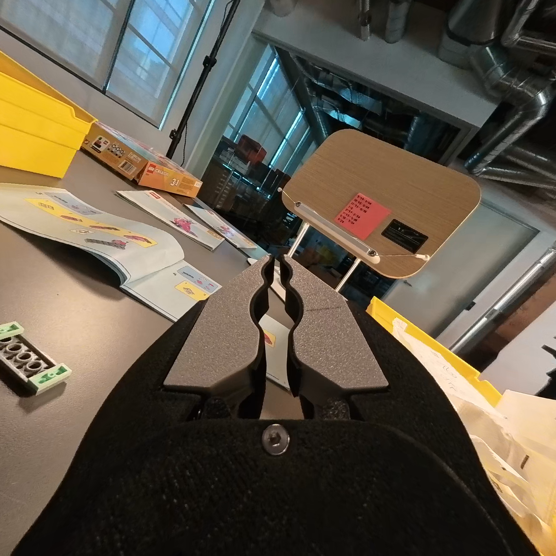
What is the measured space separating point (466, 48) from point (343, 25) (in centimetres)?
132.1

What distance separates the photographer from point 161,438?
50mm

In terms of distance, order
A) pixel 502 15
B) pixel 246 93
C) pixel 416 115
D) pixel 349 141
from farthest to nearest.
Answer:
pixel 246 93 → pixel 416 115 → pixel 502 15 → pixel 349 141

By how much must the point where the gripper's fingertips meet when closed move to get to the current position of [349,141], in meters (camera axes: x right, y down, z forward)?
(0.163, -0.296, 0.375)

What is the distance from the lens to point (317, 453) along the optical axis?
0.157 feet

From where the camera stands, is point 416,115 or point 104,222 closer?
point 104,222

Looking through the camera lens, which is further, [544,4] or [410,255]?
[544,4]

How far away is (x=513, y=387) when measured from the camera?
7.900 ft

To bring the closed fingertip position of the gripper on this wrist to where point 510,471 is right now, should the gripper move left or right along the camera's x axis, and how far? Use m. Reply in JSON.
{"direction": "right", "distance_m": 0.152}

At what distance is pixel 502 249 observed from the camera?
3297mm

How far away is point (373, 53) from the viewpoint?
2489 mm

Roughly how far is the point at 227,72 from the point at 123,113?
4.558 feet

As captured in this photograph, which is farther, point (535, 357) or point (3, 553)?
point (535, 357)

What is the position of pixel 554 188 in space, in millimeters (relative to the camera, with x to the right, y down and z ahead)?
(3085, -995, 2598)

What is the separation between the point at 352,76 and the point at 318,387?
11.689ft

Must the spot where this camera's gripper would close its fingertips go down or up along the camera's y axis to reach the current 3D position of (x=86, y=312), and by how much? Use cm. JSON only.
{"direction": "down", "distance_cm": 4.1}

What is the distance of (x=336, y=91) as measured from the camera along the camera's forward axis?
355.3 cm

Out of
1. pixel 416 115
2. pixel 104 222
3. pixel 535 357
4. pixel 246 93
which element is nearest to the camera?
pixel 104 222

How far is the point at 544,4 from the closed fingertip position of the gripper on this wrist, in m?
3.103

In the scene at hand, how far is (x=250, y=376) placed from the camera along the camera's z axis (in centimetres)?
7.0

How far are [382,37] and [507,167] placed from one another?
6.721 ft

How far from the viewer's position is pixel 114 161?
20.11 inches

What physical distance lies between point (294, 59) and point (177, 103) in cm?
183.4

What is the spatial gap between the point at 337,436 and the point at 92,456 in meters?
0.054

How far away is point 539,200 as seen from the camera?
3.034m

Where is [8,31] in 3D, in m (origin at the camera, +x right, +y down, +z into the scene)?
(-2.123, -1.936, 1.836)

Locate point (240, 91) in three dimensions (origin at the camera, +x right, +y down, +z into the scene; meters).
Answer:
(-0.536, -2.664, 3.334)
